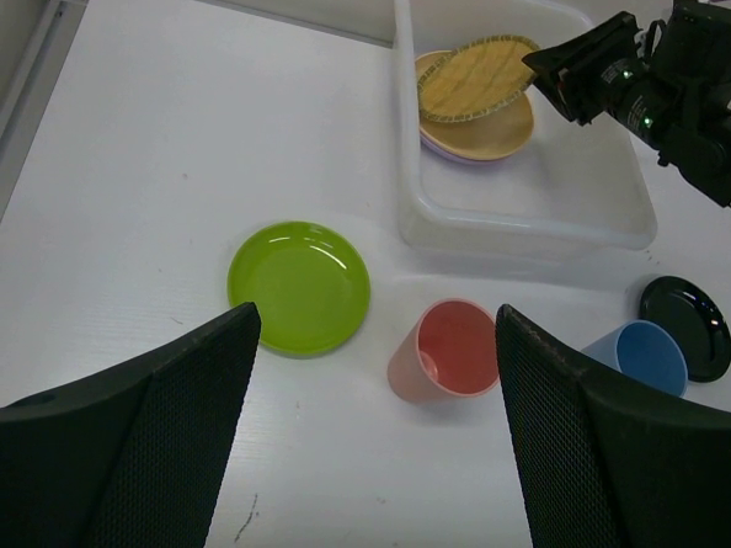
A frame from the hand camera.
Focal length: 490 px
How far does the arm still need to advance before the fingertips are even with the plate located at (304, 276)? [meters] 0.239 m
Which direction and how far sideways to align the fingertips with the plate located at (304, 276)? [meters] left 0.094 m
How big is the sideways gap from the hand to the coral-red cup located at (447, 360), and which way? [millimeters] right 61 mm
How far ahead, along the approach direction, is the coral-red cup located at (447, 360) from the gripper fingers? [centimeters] 15.9 cm
